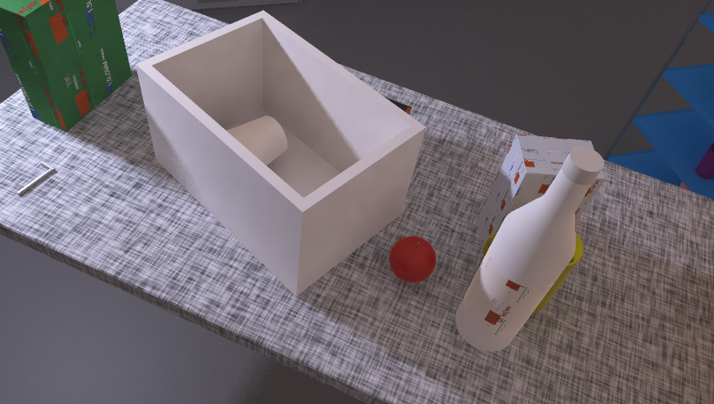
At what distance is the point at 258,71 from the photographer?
33.54 inches

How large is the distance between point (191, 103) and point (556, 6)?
7.205 ft

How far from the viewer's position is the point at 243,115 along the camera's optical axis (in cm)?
89.2

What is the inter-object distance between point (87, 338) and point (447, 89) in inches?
53.66

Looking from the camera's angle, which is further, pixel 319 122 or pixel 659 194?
pixel 659 194

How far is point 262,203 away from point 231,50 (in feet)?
0.853

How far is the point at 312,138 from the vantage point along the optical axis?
0.857 m

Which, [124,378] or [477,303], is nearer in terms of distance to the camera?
[477,303]

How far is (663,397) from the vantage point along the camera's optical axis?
2.259ft

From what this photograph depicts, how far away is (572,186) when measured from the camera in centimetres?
50.1

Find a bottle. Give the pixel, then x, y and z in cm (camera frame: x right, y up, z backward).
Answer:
[526,257], at (16.4, -5.3, -55.6)

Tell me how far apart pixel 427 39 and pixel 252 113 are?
4.705ft

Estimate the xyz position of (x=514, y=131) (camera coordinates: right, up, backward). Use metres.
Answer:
(0.264, 0.118, -0.962)

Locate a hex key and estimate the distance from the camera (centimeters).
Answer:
(38, 178), 77.6 centimeters

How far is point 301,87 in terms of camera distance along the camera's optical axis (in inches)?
31.81

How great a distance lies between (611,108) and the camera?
2.052 meters

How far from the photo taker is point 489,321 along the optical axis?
0.650 meters

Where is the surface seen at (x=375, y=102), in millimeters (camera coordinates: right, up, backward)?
(22, 124, -712)

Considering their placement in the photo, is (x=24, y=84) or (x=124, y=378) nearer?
(x=24, y=84)
